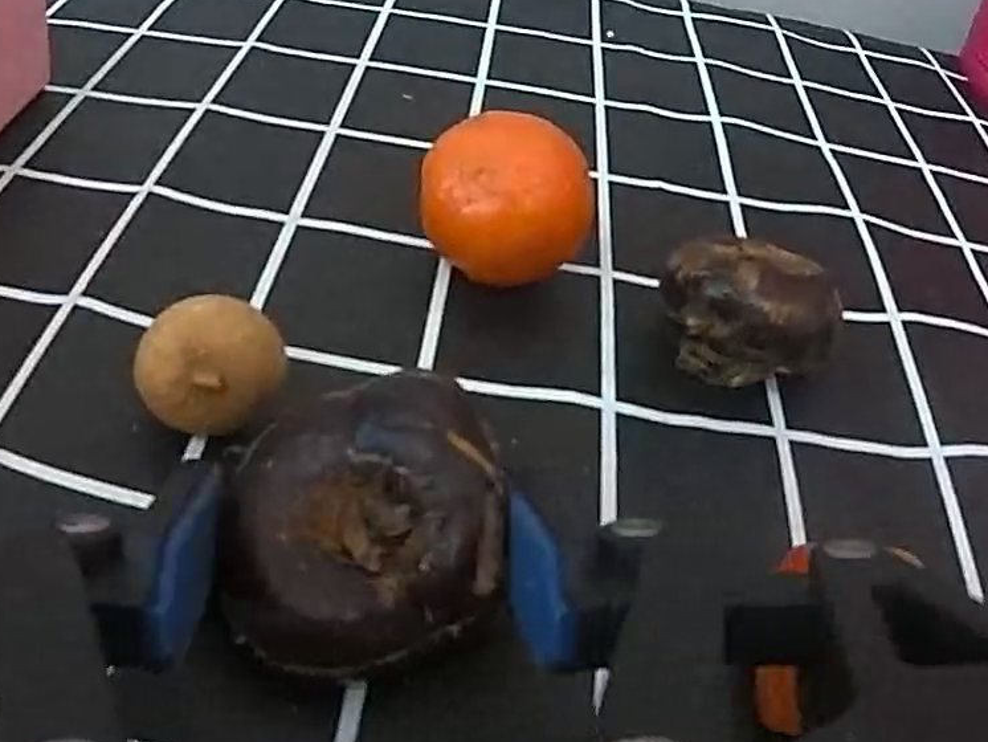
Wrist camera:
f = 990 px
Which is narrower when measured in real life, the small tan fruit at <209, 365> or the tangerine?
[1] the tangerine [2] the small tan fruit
[2]
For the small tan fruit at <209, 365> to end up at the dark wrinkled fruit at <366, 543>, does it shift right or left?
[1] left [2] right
[2]
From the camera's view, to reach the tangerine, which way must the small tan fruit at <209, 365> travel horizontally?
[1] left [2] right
[2]
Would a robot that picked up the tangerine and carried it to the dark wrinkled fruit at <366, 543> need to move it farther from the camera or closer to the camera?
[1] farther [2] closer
[2]
